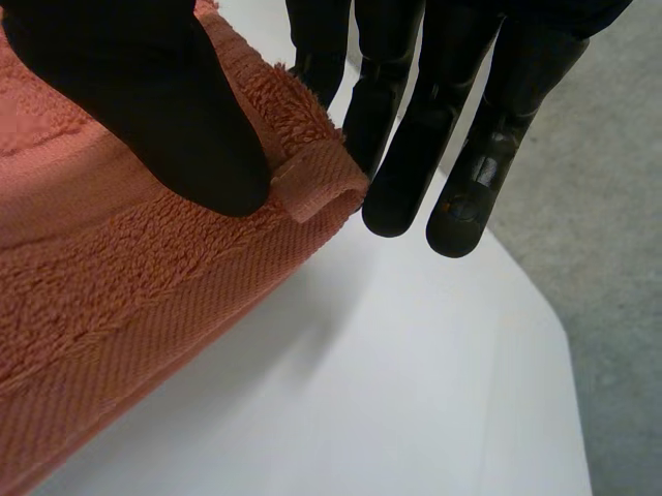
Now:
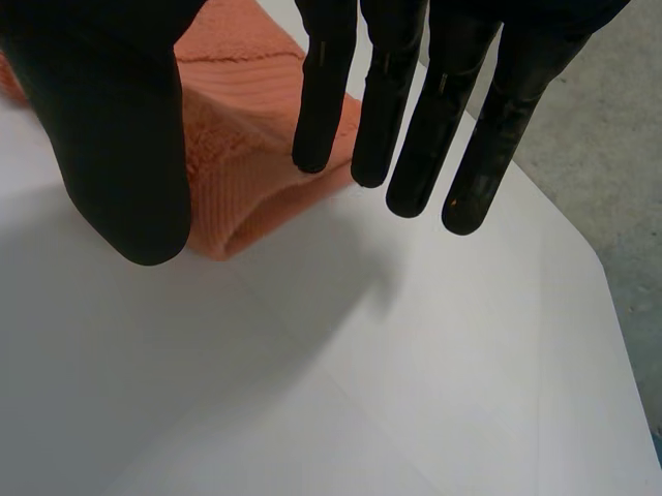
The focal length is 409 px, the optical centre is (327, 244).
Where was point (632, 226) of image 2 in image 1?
[600, 294]
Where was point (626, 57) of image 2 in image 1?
[597, 124]
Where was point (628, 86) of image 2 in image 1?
[599, 153]
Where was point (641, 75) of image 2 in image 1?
[612, 144]
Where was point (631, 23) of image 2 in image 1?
[602, 91]
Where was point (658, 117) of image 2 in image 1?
[628, 187]
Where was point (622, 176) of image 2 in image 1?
[591, 243]
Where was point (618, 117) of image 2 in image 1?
[588, 183]
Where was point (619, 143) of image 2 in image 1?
[589, 209]
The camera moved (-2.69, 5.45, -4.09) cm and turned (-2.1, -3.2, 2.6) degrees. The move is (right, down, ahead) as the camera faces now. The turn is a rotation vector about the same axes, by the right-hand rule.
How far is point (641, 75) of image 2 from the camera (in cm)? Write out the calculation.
Same point in image 1: (612, 144)
Lens distortion: small
Without the rotation = (612, 144) rotated by (2.1, 3.2, -2.6) degrees = (645, 109)
Parallax in y = 109 − 75 = 34 px
Pixels from centre = 109 − 244 = -135 px
Depth = (focal length × move down − pixels from centre × move ahead) / parallax = (409 × 5.45 − (-135) × (-4.09)) / 34 = (2229.05 − 552.15) / 34 = 1676.9 / 34 = 49.3 cm
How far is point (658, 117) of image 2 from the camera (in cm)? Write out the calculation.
Same point in image 1: (628, 187)
Lens distortion: small
Without the rotation = (628, 187) rotated by (2.1, 3.2, -2.6) degrees = (663, 154)
Parallax in y = 154 − 117 = 37 px
Pixels from centre = 154 − 244 = -90 px
Depth = (focal length × move down − pixels from centre × move ahead) / parallax = (409 × 5.45 − (-90) × (-4.09)) / 37 = (2229.05 − 368.1) / 37 = 1860.95 / 37 = 50.3 cm
